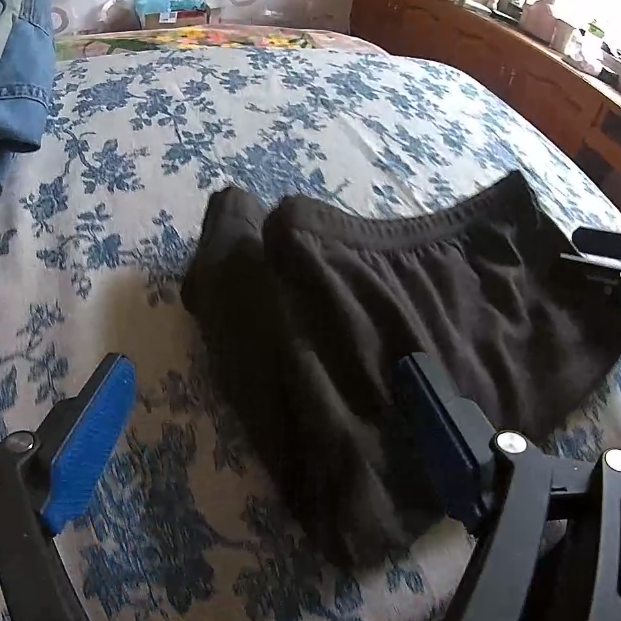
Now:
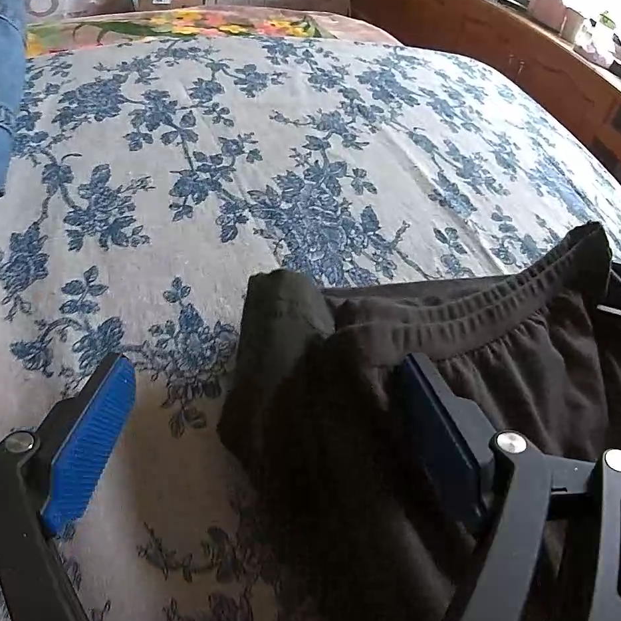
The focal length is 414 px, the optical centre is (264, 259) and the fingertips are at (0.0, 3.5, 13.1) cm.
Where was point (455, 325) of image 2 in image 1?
[374, 227]
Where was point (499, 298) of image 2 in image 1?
[416, 221]
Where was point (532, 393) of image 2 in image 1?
[441, 297]
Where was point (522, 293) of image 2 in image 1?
[437, 219]
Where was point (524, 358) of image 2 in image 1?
[434, 268]
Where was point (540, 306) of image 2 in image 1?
[457, 233]
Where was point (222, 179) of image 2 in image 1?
[203, 149]
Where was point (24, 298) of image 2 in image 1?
[48, 223]
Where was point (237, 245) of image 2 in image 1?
[209, 190]
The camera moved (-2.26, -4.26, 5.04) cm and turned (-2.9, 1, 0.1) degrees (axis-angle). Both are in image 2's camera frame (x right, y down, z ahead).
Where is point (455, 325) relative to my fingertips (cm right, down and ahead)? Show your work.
In image 1: (374, 227)
Lens distortion: large, but it mostly cancels out here
Without the rotation = (374, 227) rotated by (2.9, -1, -0.1) degrees = (367, 206)
Parallax in y = 206 - 325 = -119 px
Pixels from centre = 206 - 259 = -53 px
Depth = (focal length × move down - pixels from centre × move ahead) / parallax = (414 × (-4.26) - (-53) × 5.04) / (-119) = (-1763.64 - (-267.12)) / (-119) = -1496.52 / (-119) = 12.6 cm
Right of the camera ≈ 6.4 cm
Down from the camera ≈ 2.2 cm
Offset = (right, down, depth) - fingertips = (6.4, 2.2, 12.6) - (0.0, 3.5, 13.1) = (6.4, -1.3, -0.5) cm
Between the fingers? no
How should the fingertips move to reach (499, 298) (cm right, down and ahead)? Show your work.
In image 1: (416, 221)
Lens distortion: too large to triangulate
Estimated depth ≈ 13.3 cm
Right of the camera ≈ 8.6 cm
Down from the camera ≈ 1.5 cm
Offset = (right, down, depth) - fingertips = (8.6, 1.5, 13.3) - (0.0, 3.5, 13.1) = (8.6, -2.0, 0.2) cm
Between the fingers? no
